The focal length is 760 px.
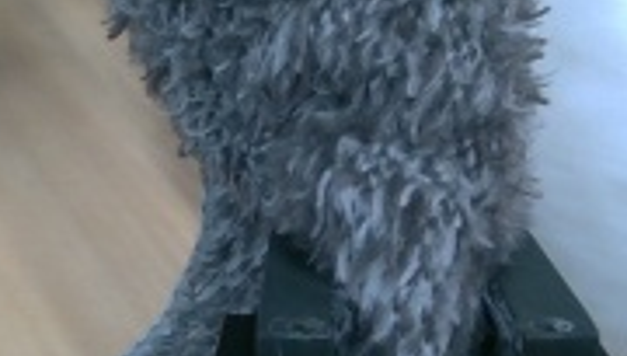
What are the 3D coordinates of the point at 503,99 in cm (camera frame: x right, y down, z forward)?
(2.1, -0.9, 8.4)

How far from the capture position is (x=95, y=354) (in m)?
0.25

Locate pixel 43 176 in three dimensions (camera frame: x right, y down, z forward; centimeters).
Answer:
(-10.2, 0.0, 29.0)

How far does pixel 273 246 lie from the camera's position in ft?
0.30

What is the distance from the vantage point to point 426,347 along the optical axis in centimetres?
7.7

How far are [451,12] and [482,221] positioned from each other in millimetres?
23

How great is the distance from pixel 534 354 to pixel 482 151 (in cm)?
2.3

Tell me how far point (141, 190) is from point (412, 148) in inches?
8.29

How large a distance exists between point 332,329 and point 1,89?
11.03 inches

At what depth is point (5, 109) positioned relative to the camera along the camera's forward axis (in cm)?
31.1

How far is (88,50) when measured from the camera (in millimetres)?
323

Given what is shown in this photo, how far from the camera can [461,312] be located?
0.258 ft

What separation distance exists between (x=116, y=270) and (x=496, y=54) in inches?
8.07

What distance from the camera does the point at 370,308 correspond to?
79 millimetres

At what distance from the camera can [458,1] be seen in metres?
0.08

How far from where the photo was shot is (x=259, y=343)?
7.5 cm

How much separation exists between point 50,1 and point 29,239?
0.12 metres

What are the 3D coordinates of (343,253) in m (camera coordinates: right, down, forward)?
(0.003, 0.008, 0.083)
